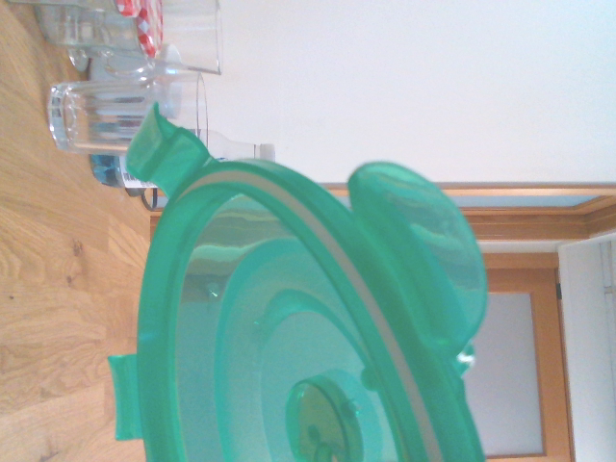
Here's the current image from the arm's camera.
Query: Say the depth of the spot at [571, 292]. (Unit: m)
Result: ~2.92 m
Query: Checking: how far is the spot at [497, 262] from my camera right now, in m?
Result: ~3.02 m
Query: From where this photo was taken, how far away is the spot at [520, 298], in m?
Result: ~3.00 m
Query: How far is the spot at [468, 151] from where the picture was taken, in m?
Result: ~0.99 m
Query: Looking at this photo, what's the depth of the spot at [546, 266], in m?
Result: ~3.02 m
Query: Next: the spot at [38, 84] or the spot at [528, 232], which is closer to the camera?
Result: the spot at [38, 84]
